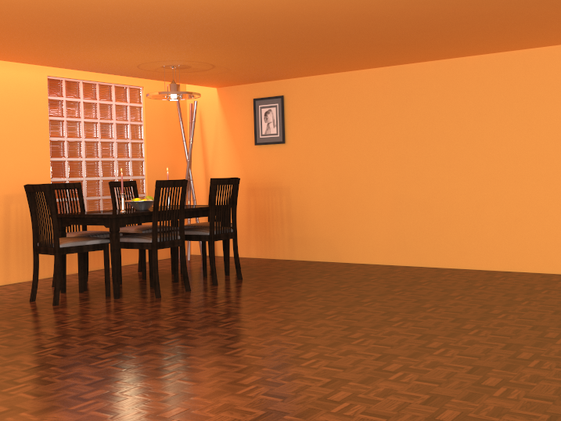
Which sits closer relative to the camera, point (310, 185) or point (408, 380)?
point (408, 380)

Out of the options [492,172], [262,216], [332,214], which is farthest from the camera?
[262,216]

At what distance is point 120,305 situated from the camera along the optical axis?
15.0 feet

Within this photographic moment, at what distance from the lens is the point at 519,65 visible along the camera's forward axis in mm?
5220

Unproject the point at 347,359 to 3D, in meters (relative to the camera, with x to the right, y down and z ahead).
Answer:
(0.29, 0.65, 3.03)

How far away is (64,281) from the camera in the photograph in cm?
516

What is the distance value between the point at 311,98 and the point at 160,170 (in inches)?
68.6

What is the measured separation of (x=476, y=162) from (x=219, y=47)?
2.23 m

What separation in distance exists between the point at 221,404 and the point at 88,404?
492 mm

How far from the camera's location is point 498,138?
17.6 ft

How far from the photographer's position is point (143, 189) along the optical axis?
6868mm

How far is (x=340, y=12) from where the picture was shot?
12.7 ft

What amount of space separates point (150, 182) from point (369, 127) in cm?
229

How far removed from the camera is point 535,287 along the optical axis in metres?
4.62

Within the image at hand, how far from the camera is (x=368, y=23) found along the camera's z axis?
4163 millimetres

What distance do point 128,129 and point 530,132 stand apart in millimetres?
3693

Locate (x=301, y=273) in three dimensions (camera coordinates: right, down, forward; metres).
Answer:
(0.17, 0.51, 5.70)

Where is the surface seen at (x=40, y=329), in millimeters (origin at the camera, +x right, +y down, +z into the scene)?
(-1324, 652, 3935)

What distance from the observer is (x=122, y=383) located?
283 centimetres

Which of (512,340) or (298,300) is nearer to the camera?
(512,340)

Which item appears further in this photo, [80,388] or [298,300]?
[298,300]

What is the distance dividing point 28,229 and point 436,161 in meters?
3.42

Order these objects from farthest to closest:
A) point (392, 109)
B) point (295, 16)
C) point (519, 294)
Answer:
1. point (392, 109)
2. point (519, 294)
3. point (295, 16)
